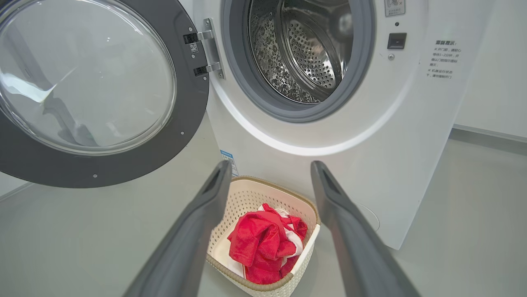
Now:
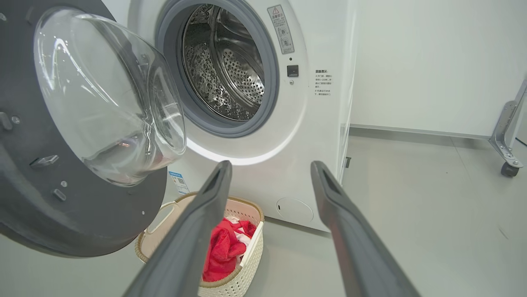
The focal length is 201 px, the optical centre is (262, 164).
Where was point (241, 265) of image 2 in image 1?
[292, 272]
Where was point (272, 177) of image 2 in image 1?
[337, 174]
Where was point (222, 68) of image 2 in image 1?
[285, 43]
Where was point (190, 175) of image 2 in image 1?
[240, 157]
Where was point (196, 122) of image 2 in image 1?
[255, 101]
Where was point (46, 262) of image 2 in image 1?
[103, 223]
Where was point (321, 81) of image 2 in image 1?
[441, 58]
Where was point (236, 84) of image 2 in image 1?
[298, 62]
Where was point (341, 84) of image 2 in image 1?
[472, 63]
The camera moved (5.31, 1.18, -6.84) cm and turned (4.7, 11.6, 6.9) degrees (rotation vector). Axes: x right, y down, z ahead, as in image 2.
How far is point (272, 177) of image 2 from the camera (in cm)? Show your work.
Same point in image 1: (337, 174)
Lens distortion: small
With the camera's turn undone = (337, 174) rotated by (-4.7, -11.6, -6.9) degrees = (295, 183)
Disparity in x = 295 - 272 = 23 px
Pixels from centre = 295 - 262 = 33 px
Depth = (focal length × move right - pixels from centre × move ahead) / disparity = (201 × 5.31 - 33 × (-6.84)) / 23 = (1067.31 - (-225.72)) / 23 = 1293.03 / 23 = 56.2 cm
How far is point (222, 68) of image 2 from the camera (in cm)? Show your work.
Same point in image 1: (285, 43)
Lens distortion: small
With the camera's turn undone = (285, 43) rotated by (-4.7, -11.6, -6.9) degrees = (231, 65)
Disparity in x = 231 - 222 = 9 px, too small to triangulate
Depth ≈ 74.4 cm
